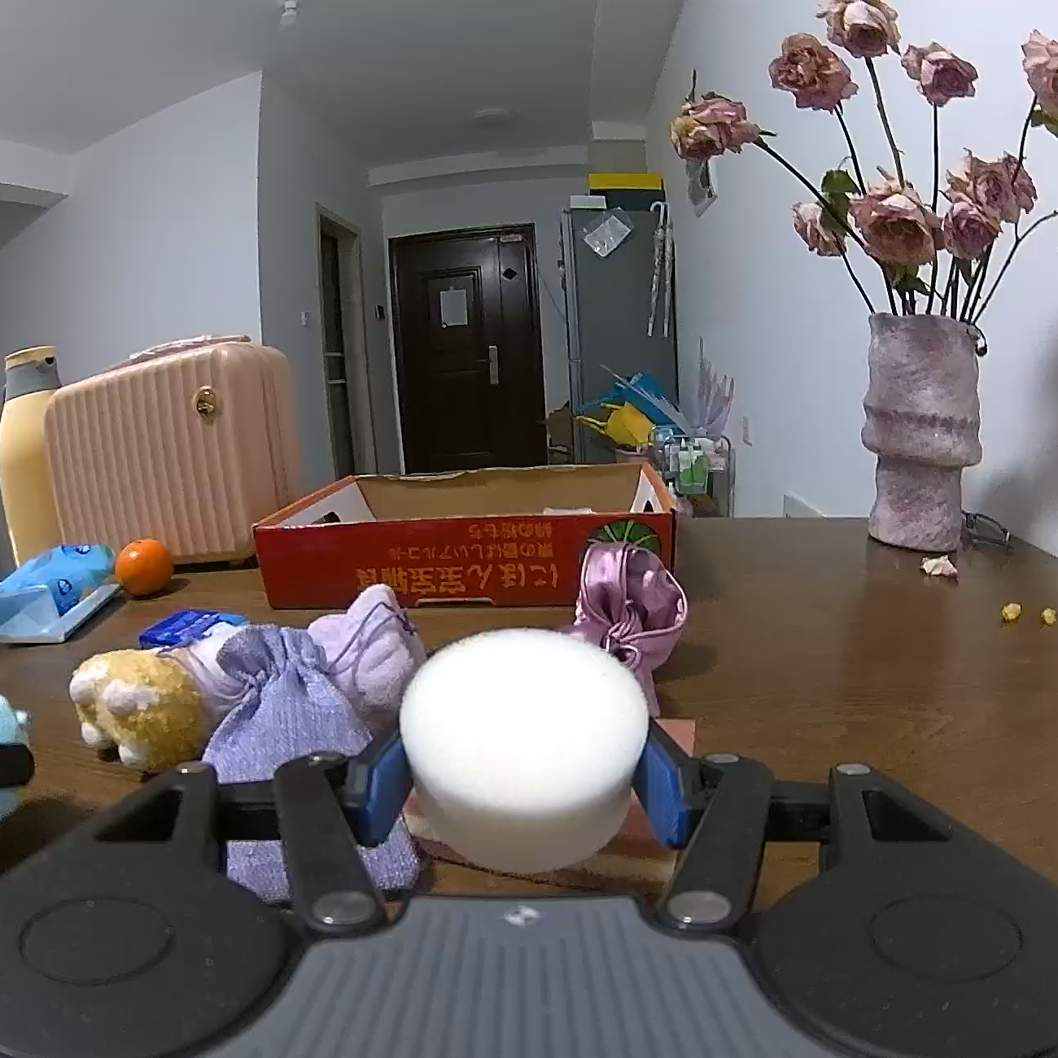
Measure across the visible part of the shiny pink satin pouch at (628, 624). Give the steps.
Physical size ≈ 6.0 cm
Edges: (574, 609), (678, 639)
Apparent size = √((678 - 574)² + (639 - 609)²) = 108 px
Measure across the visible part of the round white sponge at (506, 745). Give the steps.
Physical size ≈ 4.8 cm
Edges: (400, 719), (633, 777)
Apparent size = √((633 - 400)² + (777 - 719)²) = 240 px
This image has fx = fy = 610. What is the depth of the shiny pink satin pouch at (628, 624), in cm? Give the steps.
Depth = focal length × physical size / apparent size = 610 × 6.0 / 108 = 33.9 cm
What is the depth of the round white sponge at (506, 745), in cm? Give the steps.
Depth = focal length × physical size / apparent size = 610 × 4.8 / 240 = 12.2 cm
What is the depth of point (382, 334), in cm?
431.4
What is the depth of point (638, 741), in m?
0.12
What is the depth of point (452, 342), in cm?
452.9
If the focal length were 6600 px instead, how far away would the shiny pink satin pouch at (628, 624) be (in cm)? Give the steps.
Depth = focal length × physical size / apparent size = 6600 × 6.0 / 108 = 366.7 cm
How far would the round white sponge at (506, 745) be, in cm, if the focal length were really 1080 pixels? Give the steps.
Depth = focal length × physical size / apparent size = 1080 × 4.8 / 240 = 21.6 cm
